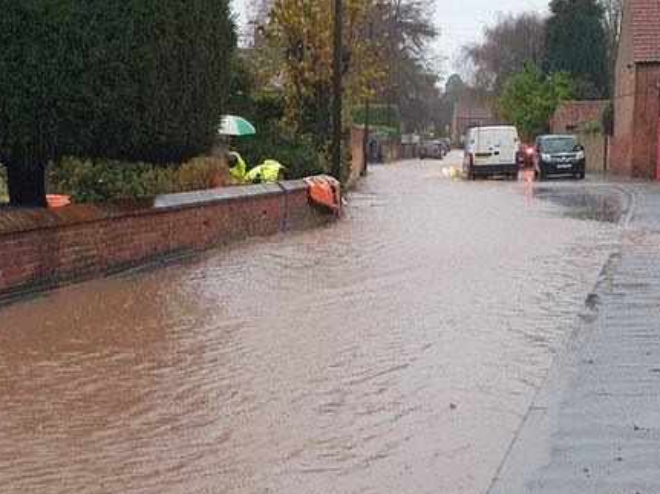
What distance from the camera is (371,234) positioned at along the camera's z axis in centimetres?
2233

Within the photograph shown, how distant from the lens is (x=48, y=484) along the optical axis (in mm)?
6433

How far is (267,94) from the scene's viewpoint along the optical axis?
32673mm

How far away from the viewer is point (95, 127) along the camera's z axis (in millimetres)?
15039

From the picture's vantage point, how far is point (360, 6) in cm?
3303

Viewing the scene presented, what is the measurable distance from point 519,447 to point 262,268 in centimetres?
987

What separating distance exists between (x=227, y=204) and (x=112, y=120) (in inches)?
202

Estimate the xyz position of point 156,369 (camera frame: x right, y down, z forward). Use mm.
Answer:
(-1295, 917, 9674)

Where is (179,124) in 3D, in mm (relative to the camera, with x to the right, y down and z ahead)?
(-1892, -1546, 16319)

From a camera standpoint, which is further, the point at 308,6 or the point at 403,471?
the point at 308,6

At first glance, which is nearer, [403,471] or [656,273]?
[403,471]

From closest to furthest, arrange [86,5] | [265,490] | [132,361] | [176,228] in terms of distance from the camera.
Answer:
1. [265,490]
2. [132,361]
3. [86,5]
4. [176,228]

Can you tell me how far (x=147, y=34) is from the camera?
15223mm

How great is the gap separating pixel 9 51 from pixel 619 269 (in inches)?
300

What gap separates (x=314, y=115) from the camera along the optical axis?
3268 cm

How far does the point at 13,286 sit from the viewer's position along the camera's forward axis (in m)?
12.8

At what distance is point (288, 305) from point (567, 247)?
304 inches

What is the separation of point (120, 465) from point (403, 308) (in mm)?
6476

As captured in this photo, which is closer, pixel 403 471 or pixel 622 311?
pixel 403 471

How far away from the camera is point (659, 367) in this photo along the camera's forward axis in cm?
942

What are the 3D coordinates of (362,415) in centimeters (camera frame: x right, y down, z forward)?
(20, 105, 816)

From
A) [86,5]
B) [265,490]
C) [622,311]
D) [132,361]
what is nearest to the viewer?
[265,490]

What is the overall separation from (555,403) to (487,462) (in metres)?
1.50
